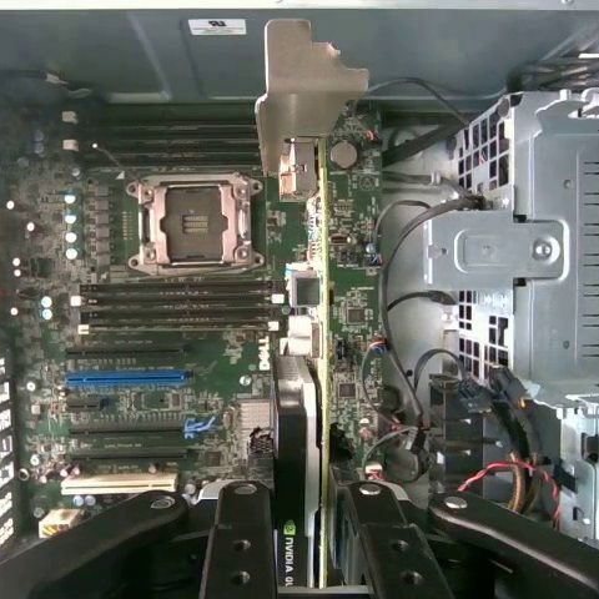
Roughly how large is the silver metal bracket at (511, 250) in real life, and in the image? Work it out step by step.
Real size ≈ 8.6 cm
Opposite edges: (426, 250), (563, 250)
Apparent size = 563 − 426 = 137 px
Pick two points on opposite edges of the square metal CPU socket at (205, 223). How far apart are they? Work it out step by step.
Real size ≈ 8.3 cm
Opposite edges: (140, 225), (250, 222)
Apparent size = √((250 − 140)² + (225 − 222)²) = 110 px
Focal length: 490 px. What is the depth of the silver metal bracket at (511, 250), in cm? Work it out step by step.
Distance = focal length × real size ÷ apparent size = 490 × 8.6 ÷ 137 = 30.8 cm
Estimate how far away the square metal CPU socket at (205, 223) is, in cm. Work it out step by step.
Distance = focal length × real size ÷ apparent size = 490 × 8.3 ÷ 110 = 37.0 cm
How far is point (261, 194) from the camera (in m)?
0.38
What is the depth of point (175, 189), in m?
0.37
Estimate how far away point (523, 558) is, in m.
0.08
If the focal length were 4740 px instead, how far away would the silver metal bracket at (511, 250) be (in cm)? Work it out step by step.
Distance = focal length × real size ÷ apparent size = 4740 × 8.6 ÷ 137 = 297.5 cm
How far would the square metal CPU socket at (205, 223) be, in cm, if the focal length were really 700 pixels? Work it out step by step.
Distance = focal length × real size ÷ apparent size = 700 × 8.3 ÷ 110 = 52.8 cm
